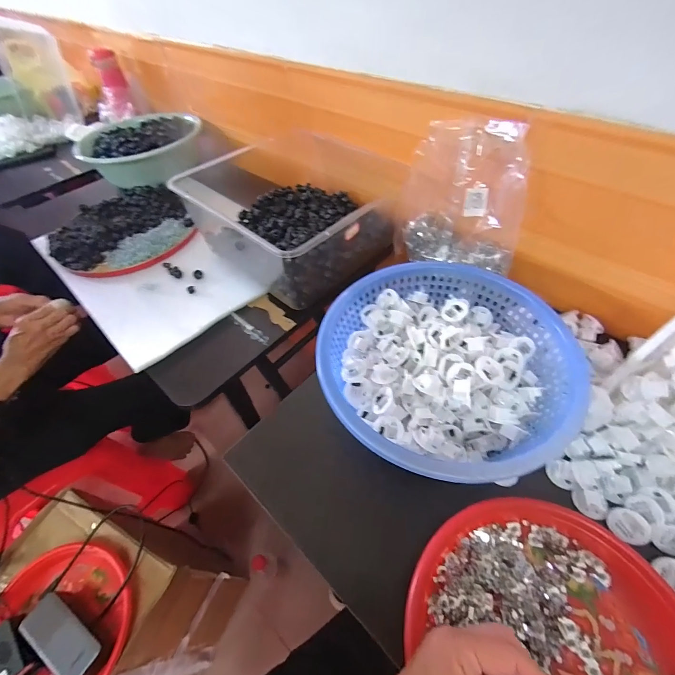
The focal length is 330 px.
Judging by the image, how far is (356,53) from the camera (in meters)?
1.835

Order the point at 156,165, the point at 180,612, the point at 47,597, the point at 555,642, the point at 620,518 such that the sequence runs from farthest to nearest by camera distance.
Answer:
the point at 156,165 → the point at 180,612 → the point at 47,597 → the point at 620,518 → the point at 555,642

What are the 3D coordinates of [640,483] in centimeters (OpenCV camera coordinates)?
(33.2, 16.0, 36.5)

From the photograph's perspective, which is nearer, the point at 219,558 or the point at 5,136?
the point at 219,558

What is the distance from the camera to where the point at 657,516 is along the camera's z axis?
0.332m

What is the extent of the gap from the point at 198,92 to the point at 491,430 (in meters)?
1.077

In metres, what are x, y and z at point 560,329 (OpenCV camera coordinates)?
(0.251, -0.009, 0.376)

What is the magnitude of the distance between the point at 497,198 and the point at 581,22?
38.8 cm

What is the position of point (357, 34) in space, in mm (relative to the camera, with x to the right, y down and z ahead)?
(104, -1595, 1756)

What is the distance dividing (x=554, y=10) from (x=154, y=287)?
85.6 cm

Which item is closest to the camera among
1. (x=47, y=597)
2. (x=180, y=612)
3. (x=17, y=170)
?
(x=47, y=597)

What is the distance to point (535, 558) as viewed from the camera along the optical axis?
0.329 meters

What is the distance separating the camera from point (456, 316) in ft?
1.411

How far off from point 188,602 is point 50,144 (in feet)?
4.347

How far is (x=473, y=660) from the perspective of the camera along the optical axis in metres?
0.222

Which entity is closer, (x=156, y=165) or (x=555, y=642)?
(x=555, y=642)

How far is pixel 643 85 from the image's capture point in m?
0.514

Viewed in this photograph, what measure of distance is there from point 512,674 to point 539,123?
0.539 metres

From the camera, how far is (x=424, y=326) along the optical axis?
0.424 metres

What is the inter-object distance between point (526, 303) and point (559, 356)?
0.245 feet

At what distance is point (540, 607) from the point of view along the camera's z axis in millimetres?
305

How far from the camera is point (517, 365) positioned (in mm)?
386

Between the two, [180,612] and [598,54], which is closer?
[598,54]
